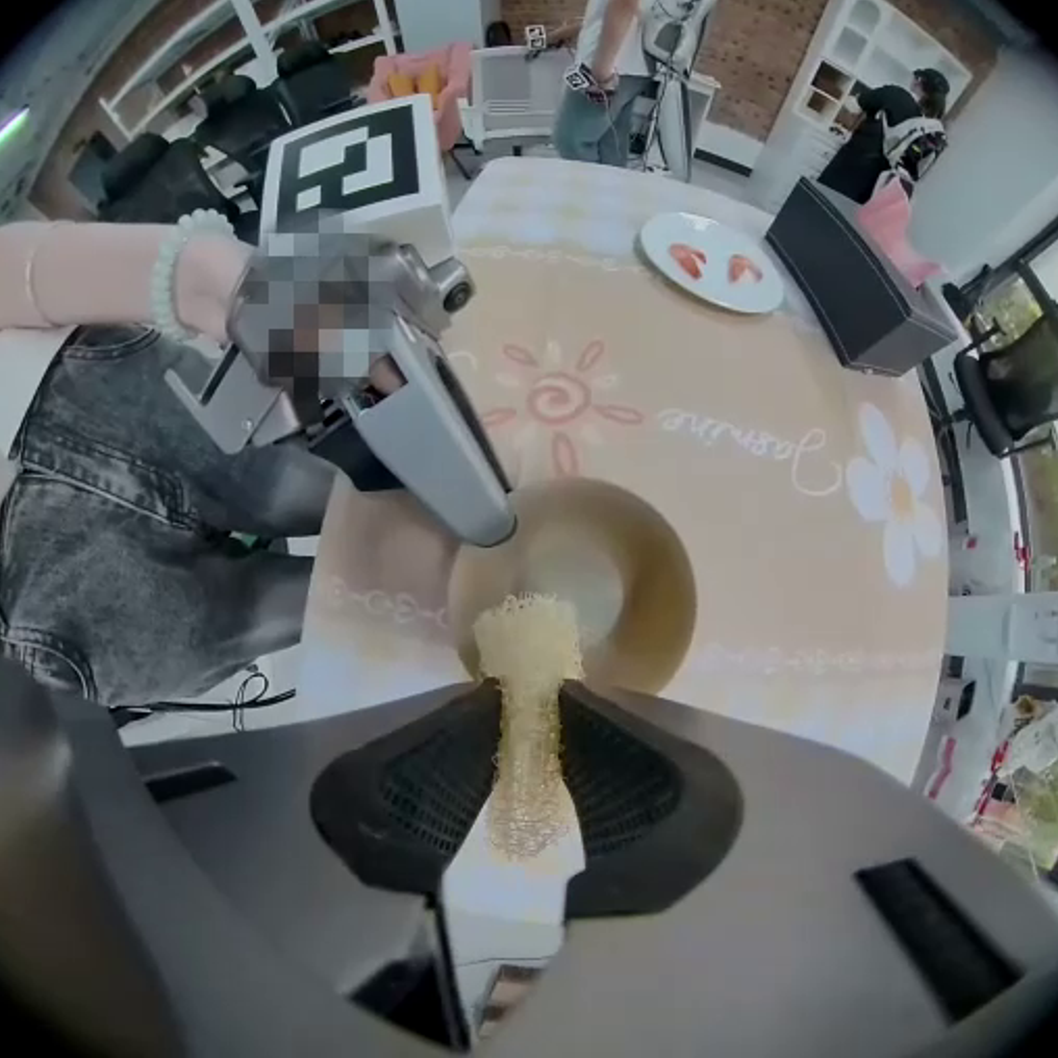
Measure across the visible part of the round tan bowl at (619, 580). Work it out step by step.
Physical span ≈ 12.4 cm
Opposite edges: (452, 568), (696, 594)
Apparent span = √((696 - 452)² + (594 - 568)²) = 245 px
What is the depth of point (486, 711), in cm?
9.4
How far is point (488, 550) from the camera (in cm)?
16.3
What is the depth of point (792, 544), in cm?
19.6
